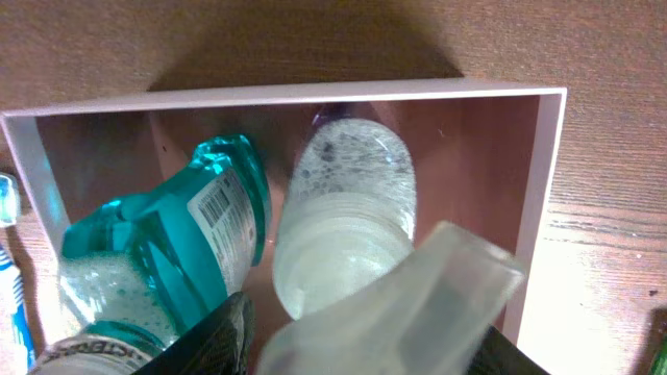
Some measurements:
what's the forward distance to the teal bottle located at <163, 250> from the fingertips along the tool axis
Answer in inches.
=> Along the tool axis, the teal bottle located at <163, 250> sits beyond the tool tip by 0.4 in.
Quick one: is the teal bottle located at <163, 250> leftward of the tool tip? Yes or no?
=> yes
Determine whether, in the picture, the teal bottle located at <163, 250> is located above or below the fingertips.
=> In the picture, the teal bottle located at <163, 250> is above the fingertips.
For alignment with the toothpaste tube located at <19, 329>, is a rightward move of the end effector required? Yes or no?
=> no
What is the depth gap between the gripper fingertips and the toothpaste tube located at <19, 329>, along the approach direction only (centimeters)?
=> Along where the gripper points, the separation between its tips and the toothpaste tube located at <19, 329> is 11.4 cm.
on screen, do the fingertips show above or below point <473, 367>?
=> The fingertips appear above point <473, 367> in the photo.
